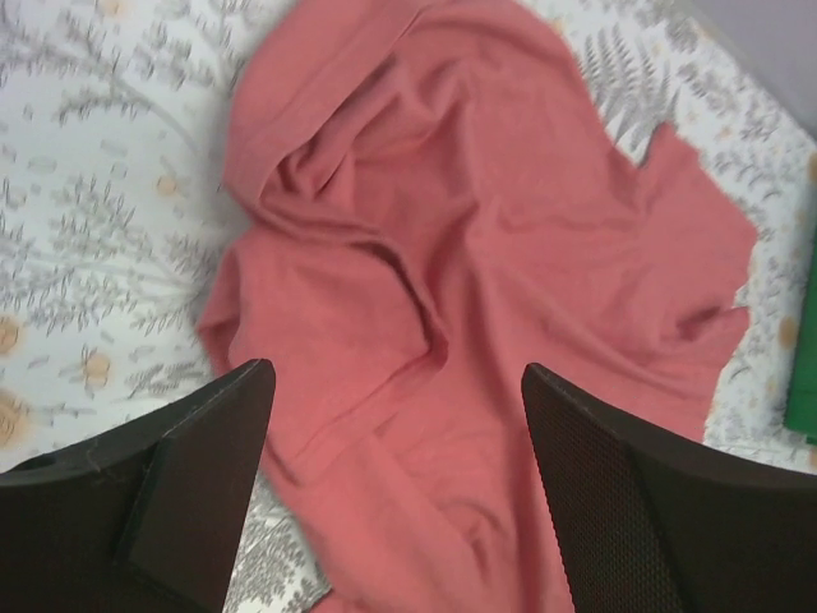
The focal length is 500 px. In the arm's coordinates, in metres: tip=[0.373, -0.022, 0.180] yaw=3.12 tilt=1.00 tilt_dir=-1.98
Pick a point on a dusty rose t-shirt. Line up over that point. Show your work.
Dusty rose t-shirt: at (455, 230)
Spot straight below the gripper: (275, 349)
Offset right in the image ≈ 0.125 m
Offset up in the image ≈ 0.074 m
Image right, in the arm's axes = (cos(yaw), sin(yaw)) = (cos(3.12), sin(3.12)) = (-1.000, 0.022)
Image up, in the arm's axes = (-sin(yaw), cos(yaw)) = (-0.022, -1.000)
Move = offset right × image right + offset up × image up = 0.125 × (-1.000, 0.022) + 0.074 × (-0.022, -1.000) = (-0.127, -0.071) m
Target = tip + move = (0.373, -0.022) + (-0.127, -0.071) = (0.246, -0.093) m
Distance to move = √((-0.127)² + (-0.071)²) = 0.145 m
Lined up before the move (within 0.02 m)? 0.145 ≥ 0.02, so no
